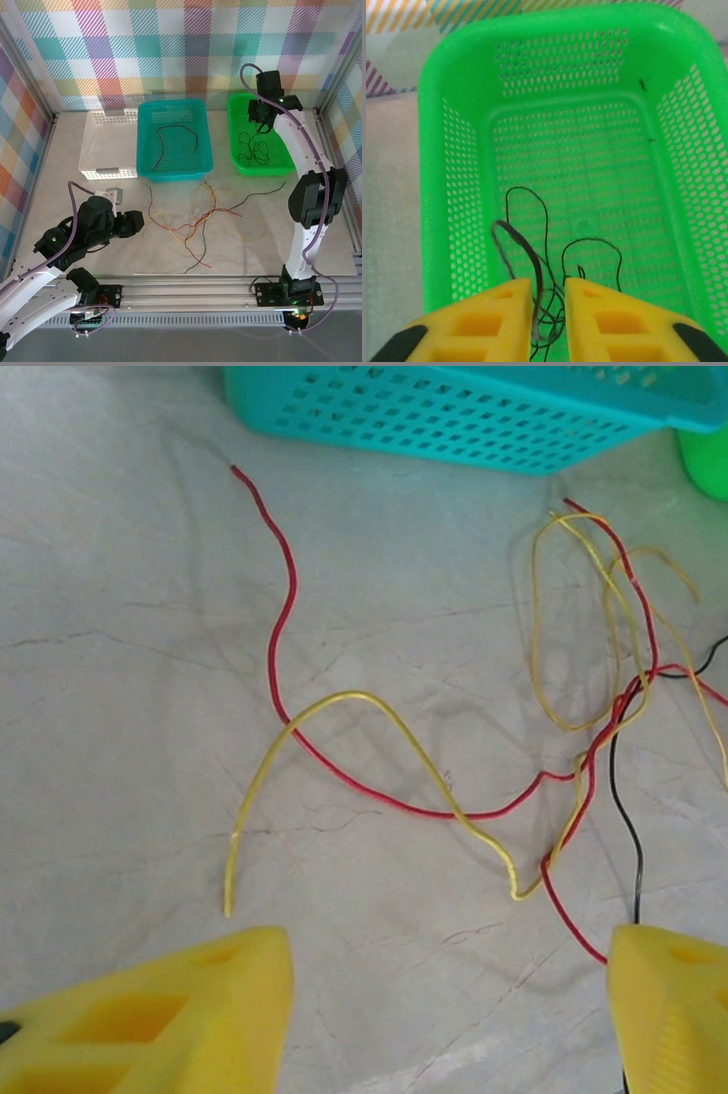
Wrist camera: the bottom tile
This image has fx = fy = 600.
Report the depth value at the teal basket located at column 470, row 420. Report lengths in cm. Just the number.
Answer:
27.8
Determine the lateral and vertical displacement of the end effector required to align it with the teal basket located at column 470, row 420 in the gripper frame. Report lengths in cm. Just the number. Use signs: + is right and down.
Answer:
1.2, -8.2
